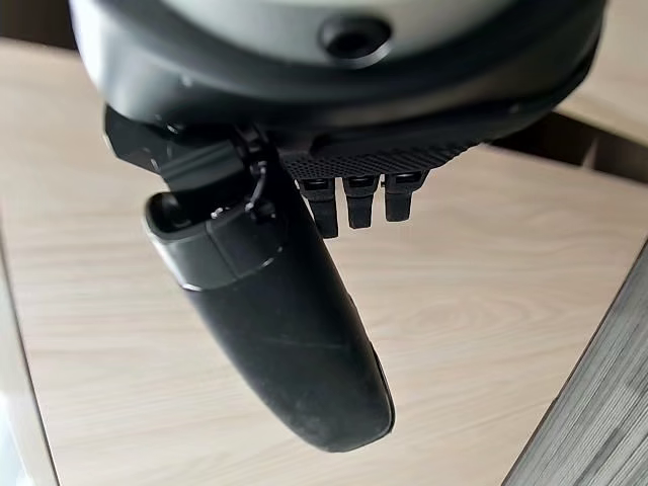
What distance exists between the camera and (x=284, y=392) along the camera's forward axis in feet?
0.24

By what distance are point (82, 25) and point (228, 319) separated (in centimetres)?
5.3

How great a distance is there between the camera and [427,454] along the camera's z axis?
457 millimetres

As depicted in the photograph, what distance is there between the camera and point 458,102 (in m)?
0.05

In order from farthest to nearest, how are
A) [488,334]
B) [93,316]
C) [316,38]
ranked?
[488,334] → [93,316] → [316,38]

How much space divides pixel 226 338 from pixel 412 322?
31.3cm

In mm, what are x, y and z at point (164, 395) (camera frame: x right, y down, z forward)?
(-140, 127, 273)

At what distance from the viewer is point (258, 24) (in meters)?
0.04

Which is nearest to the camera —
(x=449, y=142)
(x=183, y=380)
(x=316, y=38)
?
(x=316, y=38)

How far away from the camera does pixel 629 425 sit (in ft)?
1.74

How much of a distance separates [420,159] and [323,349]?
1.99 inches

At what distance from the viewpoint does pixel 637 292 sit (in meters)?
0.51

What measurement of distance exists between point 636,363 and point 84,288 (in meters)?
0.79

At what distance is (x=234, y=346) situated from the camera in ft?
0.22

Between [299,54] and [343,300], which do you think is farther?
[343,300]

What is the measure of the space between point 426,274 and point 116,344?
0.956 feet

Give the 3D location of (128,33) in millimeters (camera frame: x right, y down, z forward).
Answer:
(-26, -29, 41)

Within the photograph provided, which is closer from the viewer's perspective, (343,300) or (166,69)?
(166,69)

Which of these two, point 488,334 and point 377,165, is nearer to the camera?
point 377,165

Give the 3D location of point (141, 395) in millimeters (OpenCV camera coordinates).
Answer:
(-156, 123, 265)

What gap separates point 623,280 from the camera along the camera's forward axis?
1.650ft

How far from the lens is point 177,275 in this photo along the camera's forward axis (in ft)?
0.20
